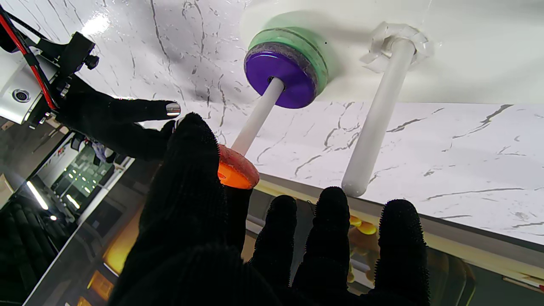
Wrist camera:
Looking at this photo, is pixel (372, 120) farther from the camera than pixel (69, 153)?
No.
Range to pixel (475, 108), in mm? No need to be exact. Reply in plain English.
Its depth is about 168 mm.
Pixel (336, 71) vs pixel (50, 198), which is nearer the lens? Reply in plain English.
Pixel (336, 71) is closer to the camera.
What's farther from the viewpoint: pixel (266, 172) or pixel (412, 49)? Reply in plain English.
My answer is pixel (266, 172).
